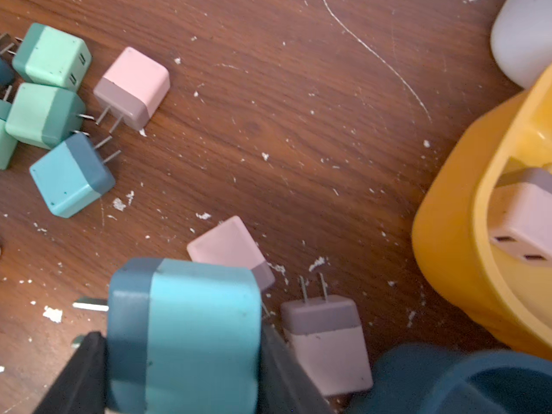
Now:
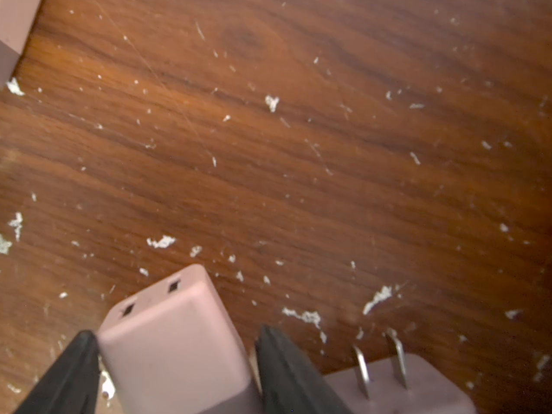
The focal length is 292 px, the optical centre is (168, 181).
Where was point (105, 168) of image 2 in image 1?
[179, 175]
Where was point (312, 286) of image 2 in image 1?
[282, 250]
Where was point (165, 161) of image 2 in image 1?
[210, 176]
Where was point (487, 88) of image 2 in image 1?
[371, 164]
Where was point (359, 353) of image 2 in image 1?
[305, 285]
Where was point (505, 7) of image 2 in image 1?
[378, 130]
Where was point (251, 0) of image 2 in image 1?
[257, 110]
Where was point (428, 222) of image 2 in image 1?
[343, 225]
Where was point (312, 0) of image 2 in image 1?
[286, 115]
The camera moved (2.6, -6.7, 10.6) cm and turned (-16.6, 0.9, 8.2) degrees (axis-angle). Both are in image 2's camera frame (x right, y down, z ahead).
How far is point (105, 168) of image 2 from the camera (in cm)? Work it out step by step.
Match in image 1: (179, 175)
Lens distortion: small
Without the rotation = (179, 175) rotated by (16.6, -0.9, -8.2) degrees = (168, 86)
Parallax in y = 86 - 168 = -82 px
Pixels from centre = 86 - 181 = -95 px
Depth = (focal length × move down - pixels from centre × move ahead) / parallax = (292 × (-6.7) - (-95) × 10.6) / (-82) = (-1956.4 - (-1007)) / (-82) = -949.4 / (-82) = 11.6 cm
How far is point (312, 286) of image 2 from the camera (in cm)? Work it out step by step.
Match in image 1: (282, 250)
Lens distortion: small, but non-square pixels can throw off triangulation
Depth by eye ≈ 11.5 cm
